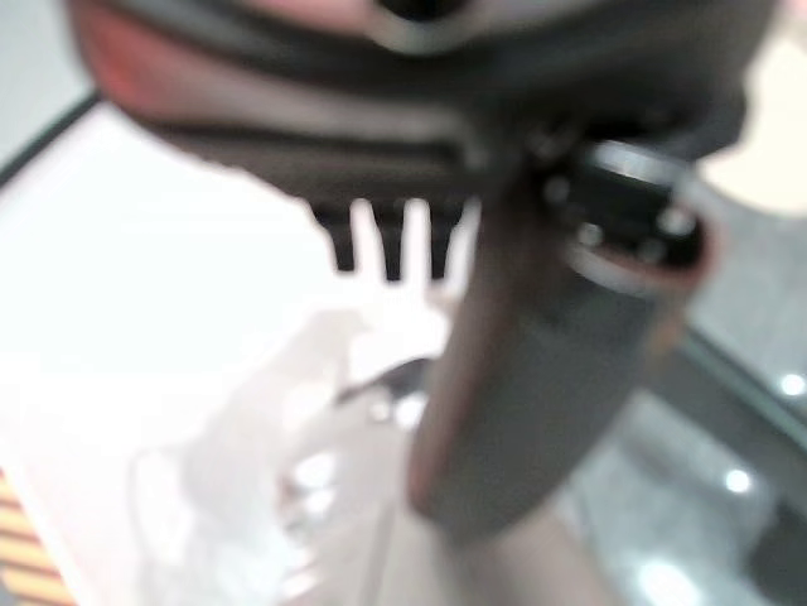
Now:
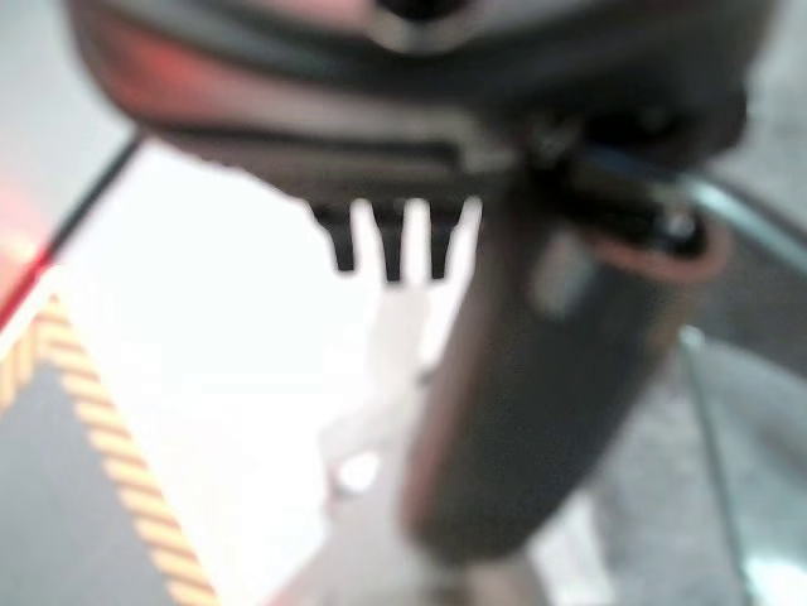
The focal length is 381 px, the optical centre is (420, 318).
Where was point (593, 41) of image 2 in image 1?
on the gripper
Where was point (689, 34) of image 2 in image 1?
on the gripper
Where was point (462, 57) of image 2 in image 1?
on the gripper
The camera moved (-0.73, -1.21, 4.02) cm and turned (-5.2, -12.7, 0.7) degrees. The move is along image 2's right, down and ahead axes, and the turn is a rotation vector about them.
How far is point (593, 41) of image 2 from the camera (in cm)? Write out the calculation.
Match in image 1: it moves with the camera, so can't triangulate
Depth by eye ≈ 3.8 cm
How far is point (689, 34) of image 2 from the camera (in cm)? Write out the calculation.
Match in image 1: it moves with the camera, so can't triangulate
Depth by eye ≈ 3.6 cm
